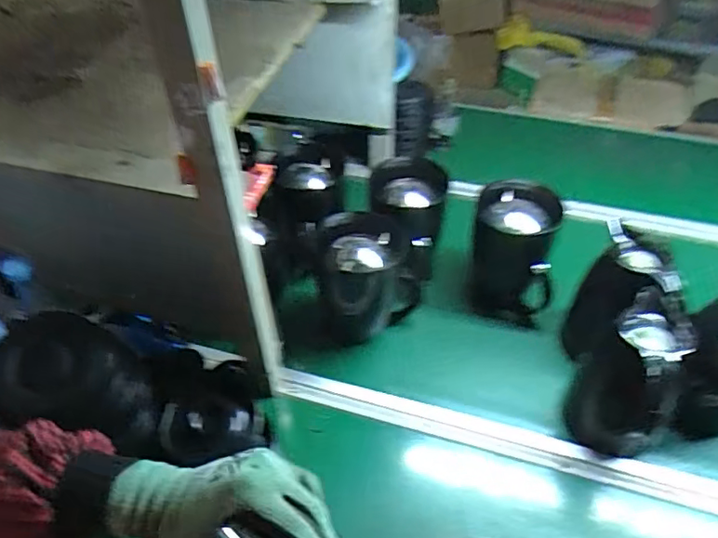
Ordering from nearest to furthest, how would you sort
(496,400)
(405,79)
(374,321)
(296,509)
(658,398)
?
(296,509) → (658,398) → (496,400) → (374,321) → (405,79)

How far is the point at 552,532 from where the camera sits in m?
0.647

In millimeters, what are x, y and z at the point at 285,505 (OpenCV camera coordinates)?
(-47, 153, 355)

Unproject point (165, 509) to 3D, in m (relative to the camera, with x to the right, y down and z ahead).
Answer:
(-0.127, 0.158, 0.361)

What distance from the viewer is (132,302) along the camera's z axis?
79.4cm

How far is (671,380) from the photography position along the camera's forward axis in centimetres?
63.1

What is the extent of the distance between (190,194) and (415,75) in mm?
749

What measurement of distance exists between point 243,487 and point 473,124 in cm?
103.7

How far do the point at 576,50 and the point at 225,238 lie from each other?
1.838 meters

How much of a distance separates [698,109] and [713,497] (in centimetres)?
169.3

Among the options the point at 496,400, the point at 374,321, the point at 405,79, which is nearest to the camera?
the point at 496,400

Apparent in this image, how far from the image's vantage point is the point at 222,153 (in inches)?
20.69

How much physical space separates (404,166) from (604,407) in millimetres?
452

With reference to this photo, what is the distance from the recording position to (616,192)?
1.272m

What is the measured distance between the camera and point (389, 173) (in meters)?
0.891

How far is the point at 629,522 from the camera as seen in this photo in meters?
0.649

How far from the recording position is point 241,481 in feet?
1.161

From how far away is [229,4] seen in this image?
872 millimetres

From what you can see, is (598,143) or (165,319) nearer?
(165,319)

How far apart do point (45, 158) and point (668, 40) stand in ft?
6.661

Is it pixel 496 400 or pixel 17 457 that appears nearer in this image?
pixel 17 457

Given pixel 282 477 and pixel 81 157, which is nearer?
pixel 282 477

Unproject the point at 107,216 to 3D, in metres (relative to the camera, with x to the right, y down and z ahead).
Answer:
(-0.306, -0.063, 0.682)
